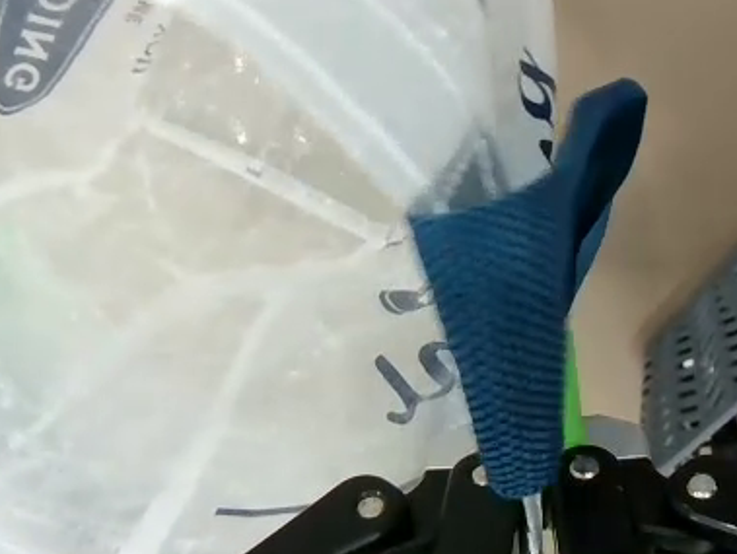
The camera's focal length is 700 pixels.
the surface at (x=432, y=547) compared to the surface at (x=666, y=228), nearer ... the surface at (x=432, y=547)
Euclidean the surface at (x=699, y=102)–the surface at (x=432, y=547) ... 314 mm
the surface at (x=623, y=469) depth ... 100 mm
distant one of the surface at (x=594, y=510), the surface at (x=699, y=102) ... the surface at (x=699, y=102)
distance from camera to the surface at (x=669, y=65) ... 325 mm
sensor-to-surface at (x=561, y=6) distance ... 328 mm
